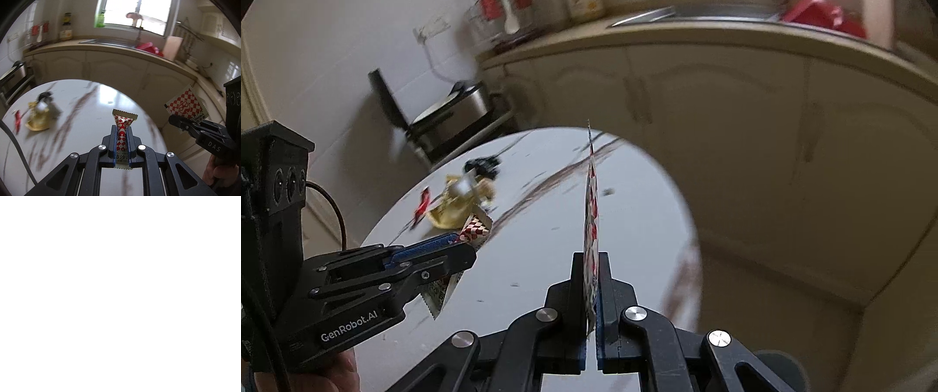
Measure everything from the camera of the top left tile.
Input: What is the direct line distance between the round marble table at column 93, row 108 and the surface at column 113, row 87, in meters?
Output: 0.488 meters.
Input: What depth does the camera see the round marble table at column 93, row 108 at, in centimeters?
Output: 28.1 centimeters.
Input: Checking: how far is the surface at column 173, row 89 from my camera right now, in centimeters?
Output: 69.3 centimeters.
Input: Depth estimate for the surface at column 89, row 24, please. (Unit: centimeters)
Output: 80.0 centimeters.
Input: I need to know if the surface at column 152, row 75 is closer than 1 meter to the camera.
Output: Yes.
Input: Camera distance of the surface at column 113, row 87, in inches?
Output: 29.3 inches.
